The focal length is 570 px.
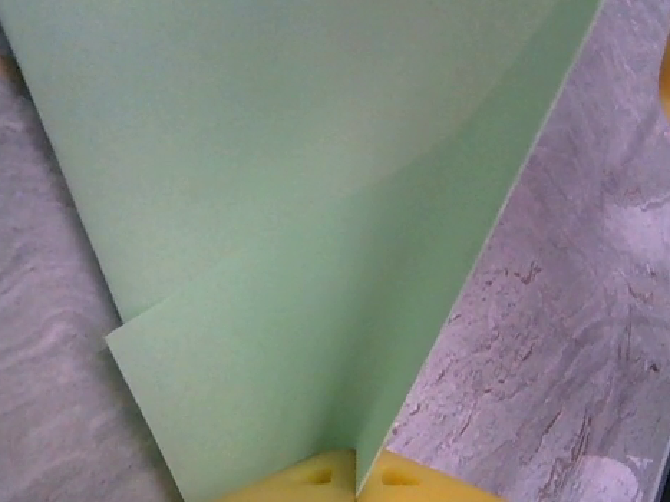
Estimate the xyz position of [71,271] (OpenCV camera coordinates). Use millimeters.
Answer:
(-31, 2, 67)

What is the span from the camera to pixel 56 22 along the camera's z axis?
2.53 inches

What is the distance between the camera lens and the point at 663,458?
25.7 cm

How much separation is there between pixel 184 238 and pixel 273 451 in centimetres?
3.5

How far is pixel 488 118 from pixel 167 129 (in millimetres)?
53

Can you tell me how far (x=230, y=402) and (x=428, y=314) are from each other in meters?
0.035

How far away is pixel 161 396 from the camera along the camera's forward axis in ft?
0.241

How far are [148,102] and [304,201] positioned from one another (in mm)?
26

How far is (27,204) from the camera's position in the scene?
6.4 centimetres

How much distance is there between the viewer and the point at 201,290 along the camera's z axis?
76 mm

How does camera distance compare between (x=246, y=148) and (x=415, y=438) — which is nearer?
(x=246, y=148)

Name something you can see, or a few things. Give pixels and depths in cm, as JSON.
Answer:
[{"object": "sheet", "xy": [294, 141], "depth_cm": 8.3}]

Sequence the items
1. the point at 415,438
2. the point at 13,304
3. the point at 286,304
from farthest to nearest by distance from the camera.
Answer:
the point at 415,438 → the point at 286,304 → the point at 13,304

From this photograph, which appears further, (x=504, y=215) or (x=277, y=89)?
(x=504, y=215)

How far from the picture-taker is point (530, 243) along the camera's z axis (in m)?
0.156

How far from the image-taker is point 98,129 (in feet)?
0.221

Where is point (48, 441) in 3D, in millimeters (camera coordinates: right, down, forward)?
(-33, 22, 65)

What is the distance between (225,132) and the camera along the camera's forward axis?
7.6cm
